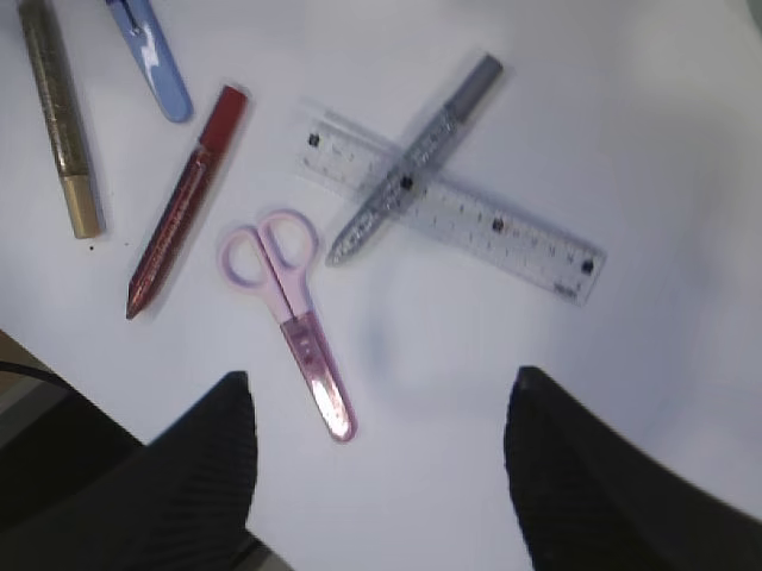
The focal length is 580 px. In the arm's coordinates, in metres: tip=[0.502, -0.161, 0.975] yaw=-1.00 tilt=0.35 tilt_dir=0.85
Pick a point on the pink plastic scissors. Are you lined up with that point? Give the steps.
Pink plastic scissors: pixel (289, 317)
Spot straight below the gripper: (407, 280)
Offset right in the picture ≈ -0.062 m
Offset up in the picture ≈ -0.019 m
Picture right, in the arm's axes = (cos(yaw), sin(yaw)) = (cos(-1.00), sin(-1.00)) = (0.540, -0.841)
Picture up, in the arm's axes = (-sin(yaw), cos(yaw)) = (0.841, 0.540)
Move = offset right × picture right + offset up × picture up = -0.062 × (0.540, -0.841) + (-0.019) × (0.841, 0.540) = (-0.049, 0.042) m
Target = tip + move = (0.502, -0.161) + (-0.049, 0.042) = (0.453, -0.119) m
Distance to move = √((-0.049)² + 0.042²) = 0.065 m
Lined up (within 0.02 m)? 0.065 ≥ 0.02, so no
